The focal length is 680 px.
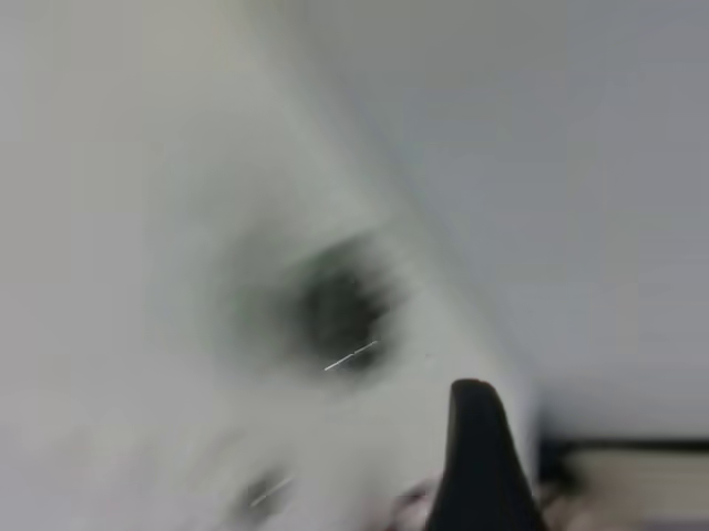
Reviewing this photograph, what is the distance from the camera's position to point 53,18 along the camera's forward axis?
322mm

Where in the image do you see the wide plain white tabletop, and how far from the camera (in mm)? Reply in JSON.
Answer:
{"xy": [133, 221], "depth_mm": 350}

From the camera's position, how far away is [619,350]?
0.859 m

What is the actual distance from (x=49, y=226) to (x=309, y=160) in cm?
25.7

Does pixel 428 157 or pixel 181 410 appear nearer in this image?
pixel 181 410

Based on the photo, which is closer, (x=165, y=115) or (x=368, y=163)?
(x=165, y=115)

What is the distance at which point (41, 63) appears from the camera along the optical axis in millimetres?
312

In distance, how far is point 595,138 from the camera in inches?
22.94

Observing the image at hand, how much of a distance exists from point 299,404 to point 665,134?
1.212ft

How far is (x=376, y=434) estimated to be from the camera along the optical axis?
0.586 meters

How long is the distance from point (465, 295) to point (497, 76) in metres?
0.325

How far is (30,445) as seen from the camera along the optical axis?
11.30 inches

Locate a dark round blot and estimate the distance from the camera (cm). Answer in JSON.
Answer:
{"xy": [337, 310], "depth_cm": 54.1}

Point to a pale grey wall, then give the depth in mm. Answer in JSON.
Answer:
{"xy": [554, 165], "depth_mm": 617}

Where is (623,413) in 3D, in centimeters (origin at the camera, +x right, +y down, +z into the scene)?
(38.3, 20.6, 100.4)

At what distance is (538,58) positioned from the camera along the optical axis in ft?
1.728

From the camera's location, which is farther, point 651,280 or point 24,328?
point 651,280

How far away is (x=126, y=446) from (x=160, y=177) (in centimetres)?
14.3

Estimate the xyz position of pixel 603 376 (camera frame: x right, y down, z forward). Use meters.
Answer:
(0.326, 0.140, 0.925)

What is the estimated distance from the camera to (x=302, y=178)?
1.698 feet
